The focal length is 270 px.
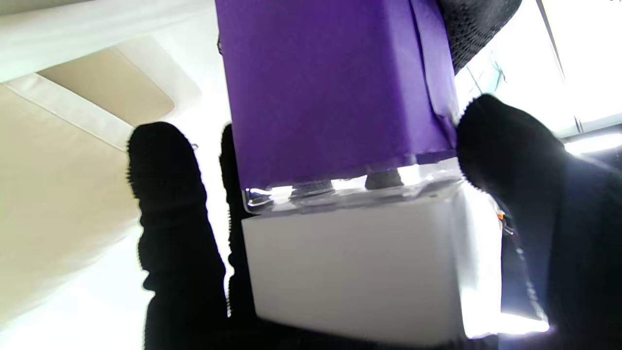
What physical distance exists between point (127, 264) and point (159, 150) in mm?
308

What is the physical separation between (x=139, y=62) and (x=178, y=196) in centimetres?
39.9

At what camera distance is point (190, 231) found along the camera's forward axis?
3.14 inches

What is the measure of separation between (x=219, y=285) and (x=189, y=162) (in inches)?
1.54

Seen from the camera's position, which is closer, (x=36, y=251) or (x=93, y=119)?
(x=36, y=251)

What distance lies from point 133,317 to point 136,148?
318 millimetres

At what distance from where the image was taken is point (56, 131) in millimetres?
301

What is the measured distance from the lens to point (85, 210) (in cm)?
29.5

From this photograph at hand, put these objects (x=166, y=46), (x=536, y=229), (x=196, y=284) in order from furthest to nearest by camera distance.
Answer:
(x=166, y=46) → (x=196, y=284) → (x=536, y=229)

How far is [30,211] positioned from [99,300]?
0.379 feet

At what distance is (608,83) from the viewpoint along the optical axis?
1.568m

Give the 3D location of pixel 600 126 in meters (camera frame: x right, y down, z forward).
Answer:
(1.848, -0.302, 1.694)

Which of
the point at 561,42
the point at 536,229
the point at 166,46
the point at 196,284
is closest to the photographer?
the point at 536,229

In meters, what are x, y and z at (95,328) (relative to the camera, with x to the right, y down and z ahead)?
(-0.235, 0.165, 0.277)

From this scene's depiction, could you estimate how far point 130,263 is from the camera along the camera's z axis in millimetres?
307

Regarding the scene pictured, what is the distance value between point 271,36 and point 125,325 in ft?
1.198

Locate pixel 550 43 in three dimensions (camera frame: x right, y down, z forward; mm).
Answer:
(1417, -781, 1586)

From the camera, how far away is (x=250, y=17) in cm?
7.3

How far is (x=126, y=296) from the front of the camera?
298mm

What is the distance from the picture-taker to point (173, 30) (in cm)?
41.2

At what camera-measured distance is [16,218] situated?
0.855 feet

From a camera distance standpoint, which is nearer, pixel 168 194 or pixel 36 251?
pixel 168 194
